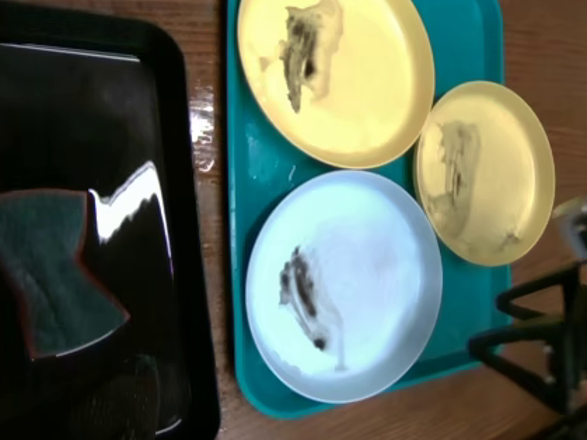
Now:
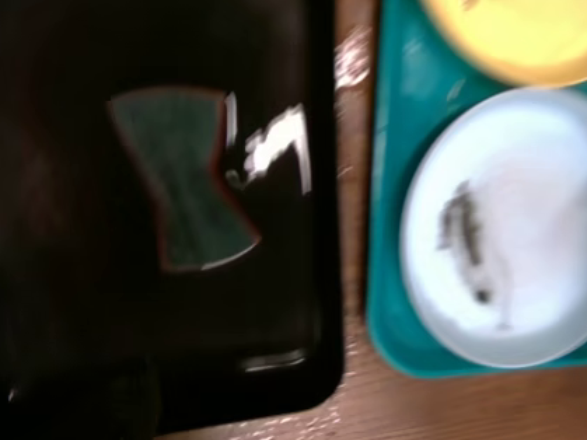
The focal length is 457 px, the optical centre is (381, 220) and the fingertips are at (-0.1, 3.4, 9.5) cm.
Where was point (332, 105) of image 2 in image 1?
[193, 191]
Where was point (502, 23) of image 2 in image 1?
[323, 121]
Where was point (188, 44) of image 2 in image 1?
[49, 149]
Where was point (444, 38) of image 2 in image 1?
[280, 135]
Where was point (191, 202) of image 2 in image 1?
[61, 290]
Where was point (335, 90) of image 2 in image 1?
[194, 178]
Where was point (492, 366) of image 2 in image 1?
[339, 402]
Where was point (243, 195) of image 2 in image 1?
[108, 277]
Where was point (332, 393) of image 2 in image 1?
out of view
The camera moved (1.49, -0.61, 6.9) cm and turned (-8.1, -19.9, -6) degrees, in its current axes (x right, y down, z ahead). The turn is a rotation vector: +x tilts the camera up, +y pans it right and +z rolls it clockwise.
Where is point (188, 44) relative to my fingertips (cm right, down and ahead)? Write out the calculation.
Same point in image 1: (49, 149)
Lens distortion: small
Corrected for the turn = (49, 149) rotated by (8.1, 19.9, 6) degrees = (253, 75)
Disparity in x = 253 − 188 = 65 px
Pixels from centre = 253 − 381 = -128 px
Depth = (focal length × move right − pixels from centre × move ahead) ÷ disparity = (457 × 1.49 − (-128) × 6.9) ÷ 65 = (680.93 − (-883.2)) ÷ 65 = 1564.13 ÷ 65 = 24.1 cm
Right of the camera ≈ -10.3 cm
Down from the camera ≈ -9.3 cm
Offset = (right, down, depth) − fingertips = (-10.3, -9.3, 24.1) − (-0.1, 3.4, 9.5) = (-10.2, -12.7, 14.6) cm
Between the fingers? no
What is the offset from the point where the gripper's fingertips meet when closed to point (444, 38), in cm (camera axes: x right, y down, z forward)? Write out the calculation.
Same point in image 1: (280, 135)
Lens distortion: small
Corrected for the turn = (280, 135) rotated by (8.1, 19.9, 6) degrees = (453, 65)
Disparity in y = 65 − 38 = 27 px
Pixels from centre = 65 − 220 = -155 px
Depth = (focal length × move down − pixels from centre × move ahead) ÷ disparity = (457 × (-0.61) − (-155) × 6.9) ÷ 27 = (-278.77 − (-1069.5)) ÷ 27 = 790.73 ÷ 27 = 29.3 cm
Right of the camera = (x − centre x) × depth ÷ focal length = (444 − 381) × 29.3 ÷ 457 = 4.0 cm
Down from the camera = (y − centre y) × depth ÷ focal length = (38 − 220) × 29.3 ÷ 457 = -11.7 cm
Offset = (right, down, depth) − fingertips = (4.0, -11.7, 29.3) − (-0.1, 3.4, 9.5) = (4.1, -15.1, 19.8) cm
Between the fingers? no
